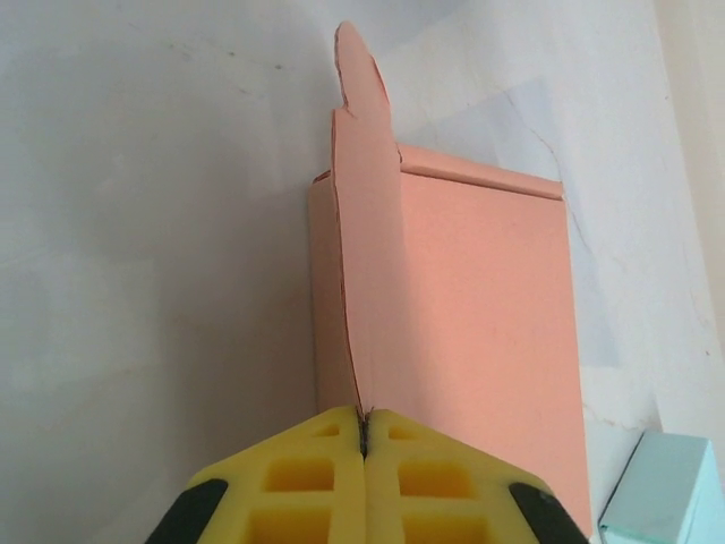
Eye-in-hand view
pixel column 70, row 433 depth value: 4.1 inches.
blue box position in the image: column 668, row 499
